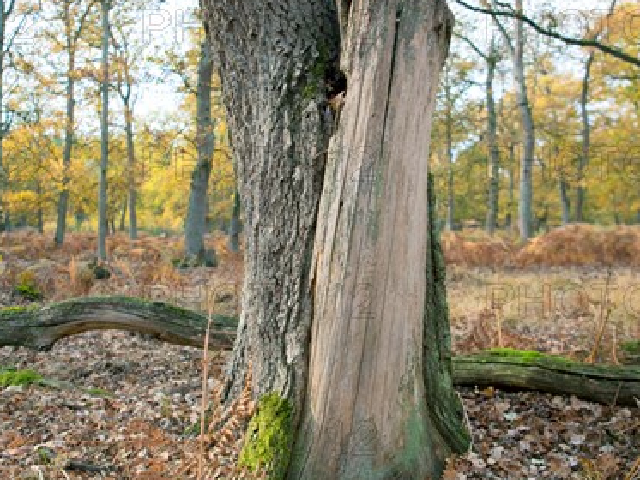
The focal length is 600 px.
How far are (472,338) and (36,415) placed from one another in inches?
133

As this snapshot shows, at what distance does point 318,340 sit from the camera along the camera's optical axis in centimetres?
286

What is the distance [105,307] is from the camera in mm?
4947

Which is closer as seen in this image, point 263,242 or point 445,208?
point 263,242

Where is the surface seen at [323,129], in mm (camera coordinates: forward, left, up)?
(2953, -16, 555)

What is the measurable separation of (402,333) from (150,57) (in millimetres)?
13758

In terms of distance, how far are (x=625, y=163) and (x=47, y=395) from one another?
20.6 metres

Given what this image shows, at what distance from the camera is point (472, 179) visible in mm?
33075

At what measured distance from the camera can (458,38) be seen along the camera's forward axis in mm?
22096

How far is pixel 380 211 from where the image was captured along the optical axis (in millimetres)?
2779

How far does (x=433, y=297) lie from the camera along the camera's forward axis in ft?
10.2

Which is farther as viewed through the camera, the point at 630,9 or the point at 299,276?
the point at 630,9

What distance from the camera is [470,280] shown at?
1072 centimetres

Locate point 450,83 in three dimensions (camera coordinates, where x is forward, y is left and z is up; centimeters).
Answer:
(2335, -515, 623)

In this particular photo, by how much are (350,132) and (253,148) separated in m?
0.61

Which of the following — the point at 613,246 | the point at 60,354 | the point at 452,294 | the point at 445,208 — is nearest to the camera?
the point at 60,354

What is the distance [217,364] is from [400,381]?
2371 millimetres

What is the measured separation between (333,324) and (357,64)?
1239 mm

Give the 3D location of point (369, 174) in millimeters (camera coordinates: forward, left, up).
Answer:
(2766, -231, 310)

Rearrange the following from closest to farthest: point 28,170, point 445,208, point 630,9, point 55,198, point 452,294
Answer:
point 452,294, point 630,9, point 28,170, point 55,198, point 445,208

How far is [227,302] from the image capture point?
8.17m

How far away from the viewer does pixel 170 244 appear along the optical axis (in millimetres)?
20202

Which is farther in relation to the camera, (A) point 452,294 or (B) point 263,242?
(A) point 452,294
